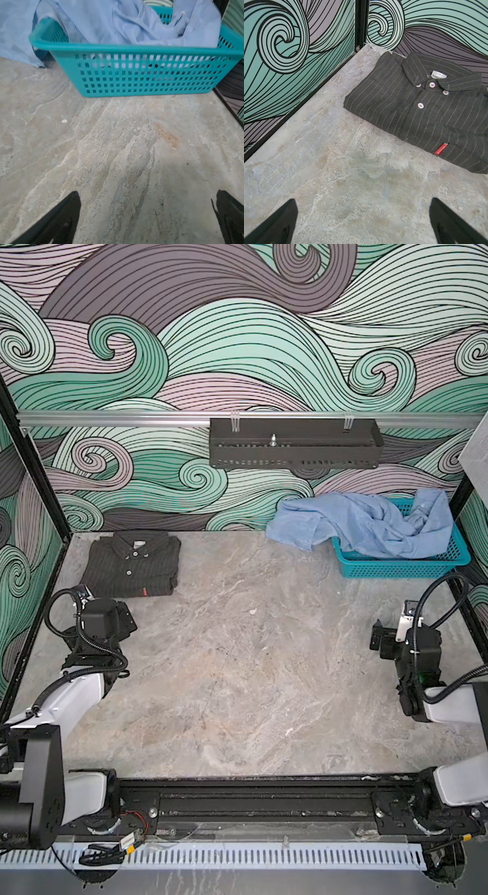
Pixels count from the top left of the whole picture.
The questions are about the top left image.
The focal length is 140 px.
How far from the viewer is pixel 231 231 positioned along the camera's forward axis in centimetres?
7.0

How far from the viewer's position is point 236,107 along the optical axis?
0.308 metres

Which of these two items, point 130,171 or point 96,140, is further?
point 96,140

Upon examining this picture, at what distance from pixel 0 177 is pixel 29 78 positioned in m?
0.201

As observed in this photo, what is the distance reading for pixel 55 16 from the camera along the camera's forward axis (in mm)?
247

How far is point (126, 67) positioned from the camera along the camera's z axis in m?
0.221

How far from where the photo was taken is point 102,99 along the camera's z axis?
279 mm

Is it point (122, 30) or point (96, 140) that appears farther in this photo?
point (122, 30)

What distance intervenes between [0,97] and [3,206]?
191 millimetres

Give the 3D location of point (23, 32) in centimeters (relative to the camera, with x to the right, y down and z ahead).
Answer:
(-19.1, -16.5, 30.8)

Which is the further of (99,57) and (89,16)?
(89,16)

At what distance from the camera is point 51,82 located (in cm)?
31.4

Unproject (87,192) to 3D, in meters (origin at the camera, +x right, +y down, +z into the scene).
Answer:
(-0.039, 0.079, 0.174)

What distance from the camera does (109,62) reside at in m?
0.213

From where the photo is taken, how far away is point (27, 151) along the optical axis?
0.214 meters

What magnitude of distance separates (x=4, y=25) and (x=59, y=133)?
0.904 ft

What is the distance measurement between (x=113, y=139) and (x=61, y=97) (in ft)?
0.446

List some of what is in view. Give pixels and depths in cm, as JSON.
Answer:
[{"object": "light blue shirt", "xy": [116, 21], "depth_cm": 30.5}]
